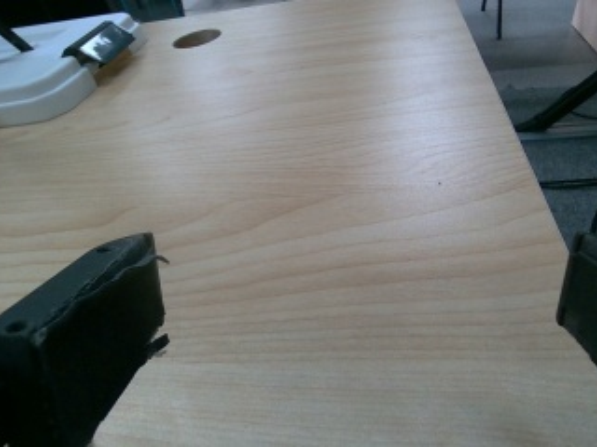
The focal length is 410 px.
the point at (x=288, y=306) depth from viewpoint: 5.9 inches
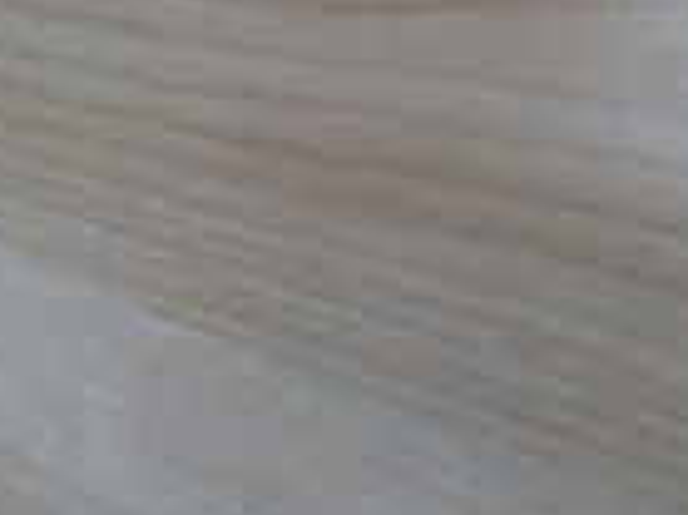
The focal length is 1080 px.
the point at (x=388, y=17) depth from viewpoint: 6.9 inches
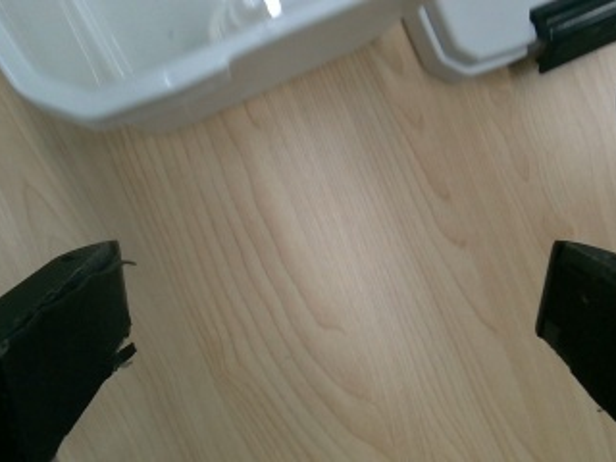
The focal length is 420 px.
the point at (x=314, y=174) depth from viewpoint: 9.8 inches
